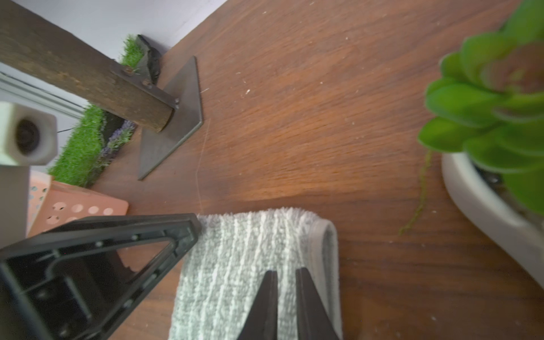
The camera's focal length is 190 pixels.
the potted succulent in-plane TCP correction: Right by 6.0 cm / up by 8.0 cm.
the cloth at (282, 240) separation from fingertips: 2.5 cm.
